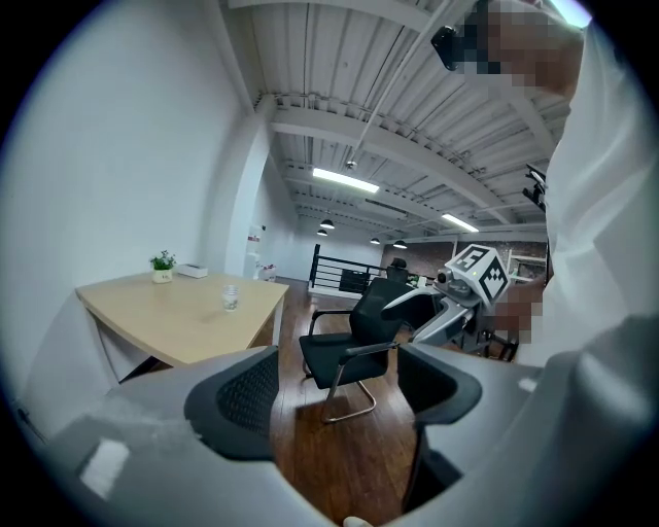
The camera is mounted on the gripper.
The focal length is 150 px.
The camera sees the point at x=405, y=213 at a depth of 4.31 meters.
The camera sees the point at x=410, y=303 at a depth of 0.25 meters.
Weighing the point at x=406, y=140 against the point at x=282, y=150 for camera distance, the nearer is the point at x=406, y=140.
